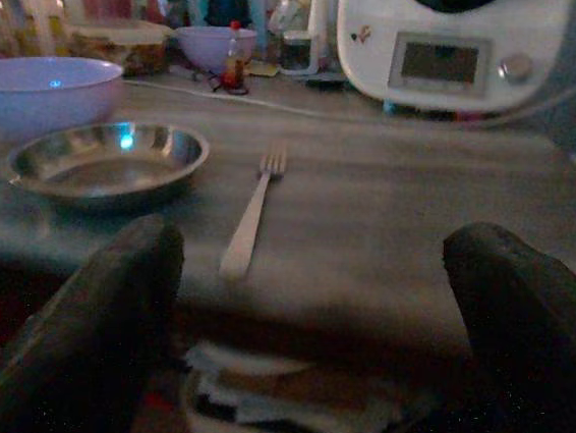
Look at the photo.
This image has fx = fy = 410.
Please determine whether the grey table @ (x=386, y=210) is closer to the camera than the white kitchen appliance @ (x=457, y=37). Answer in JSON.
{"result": true}
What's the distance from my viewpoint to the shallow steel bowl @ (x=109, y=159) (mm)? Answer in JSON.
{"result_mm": 325}
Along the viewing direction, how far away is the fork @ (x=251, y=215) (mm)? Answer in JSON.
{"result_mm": 279}
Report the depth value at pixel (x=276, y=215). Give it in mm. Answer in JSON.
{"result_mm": 287}
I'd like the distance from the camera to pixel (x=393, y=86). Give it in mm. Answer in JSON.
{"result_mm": 516}
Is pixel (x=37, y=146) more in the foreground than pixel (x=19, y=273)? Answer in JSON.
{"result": false}
